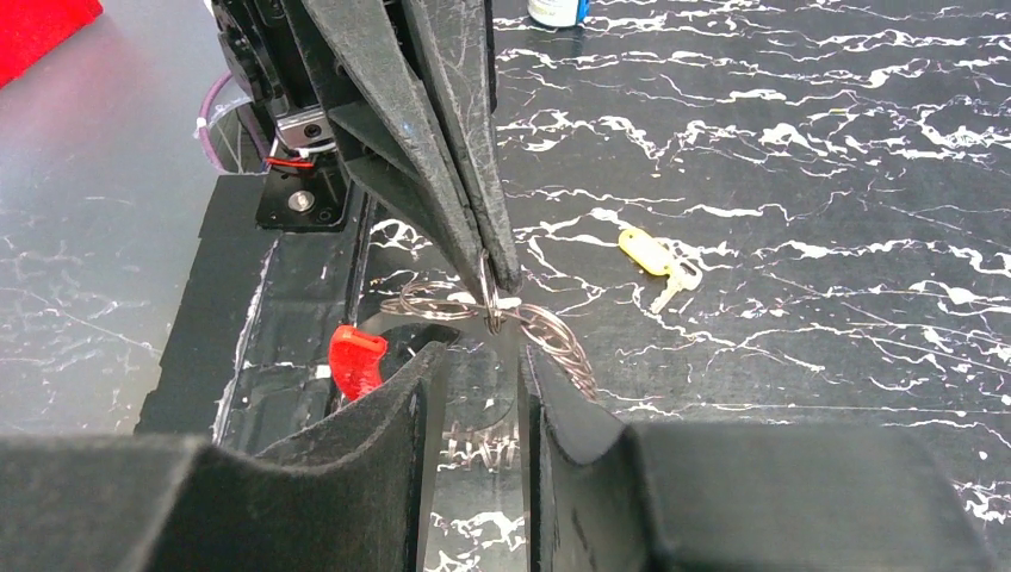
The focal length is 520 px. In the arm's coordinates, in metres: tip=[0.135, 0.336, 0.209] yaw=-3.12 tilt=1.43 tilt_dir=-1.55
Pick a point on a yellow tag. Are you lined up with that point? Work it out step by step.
Yellow tag: pixel (637, 243)
Going straight down, the gripper lands at: (487, 489)
Gap right in the image ≈ 0.113 m
Gap up in the image ≈ 0.176 m
Image right, in the arm's axes = (cos(yaw), sin(yaw)) = (cos(-3.12), sin(-3.12)) = (-1.000, -0.022)
Image up, in the arm's axes = (-sin(yaw), cos(yaw)) = (0.022, -1.000)
Move = gap right × image right + gap up × image up = 0.113 × (-1.000, -0.022) + 0.176 × (0.022, -1.000) = (-0.109, -0.178) m
Goal = tip + move = (0.135, 0.336) + (-0.109, -0.178) = (0.026, 0.158) m
Distance to move = √((-0.109)² + (-0.178)²) = 0.209 m
Lined up (within 0.02 m)? 0.209 ≥ 0.02, so no
